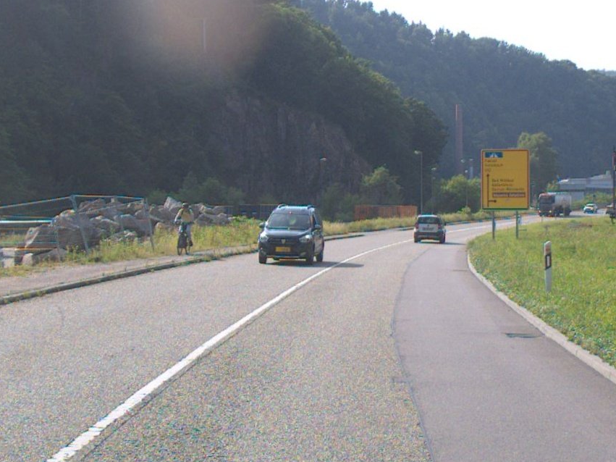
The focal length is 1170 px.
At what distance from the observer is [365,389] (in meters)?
10.8

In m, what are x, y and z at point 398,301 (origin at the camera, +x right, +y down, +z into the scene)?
(1.76, 1.30, 22.58)

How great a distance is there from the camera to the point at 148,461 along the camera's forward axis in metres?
7.64

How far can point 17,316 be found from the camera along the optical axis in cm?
1809

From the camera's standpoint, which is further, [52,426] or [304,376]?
[304,376]

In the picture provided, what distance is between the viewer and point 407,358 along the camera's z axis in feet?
44.0

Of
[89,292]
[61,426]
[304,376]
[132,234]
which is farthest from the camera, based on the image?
[132,234]

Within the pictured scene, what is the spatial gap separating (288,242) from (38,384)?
26.6 meters

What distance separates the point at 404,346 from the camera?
1459 cm

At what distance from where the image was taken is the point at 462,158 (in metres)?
60.4

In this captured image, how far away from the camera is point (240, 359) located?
13111mm

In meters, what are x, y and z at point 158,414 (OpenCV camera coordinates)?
(-1.16, 1.38, 9.30)

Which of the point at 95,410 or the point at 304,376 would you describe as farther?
the point at 304,376

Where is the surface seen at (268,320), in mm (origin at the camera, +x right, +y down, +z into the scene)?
(-597, 1310, 18035)

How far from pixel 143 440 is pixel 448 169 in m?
53.3

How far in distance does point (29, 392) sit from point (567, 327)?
25.6 feet

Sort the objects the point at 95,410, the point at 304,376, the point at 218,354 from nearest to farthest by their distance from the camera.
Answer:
the point at 95,410 → the point at 304,376 → the point at 218,354

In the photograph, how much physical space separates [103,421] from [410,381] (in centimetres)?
350

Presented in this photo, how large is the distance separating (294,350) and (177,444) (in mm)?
5907

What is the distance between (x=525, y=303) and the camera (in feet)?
66.0

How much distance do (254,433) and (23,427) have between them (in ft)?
5.63

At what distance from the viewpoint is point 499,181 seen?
60095 millimetres

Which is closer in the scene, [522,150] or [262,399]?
[262,399]
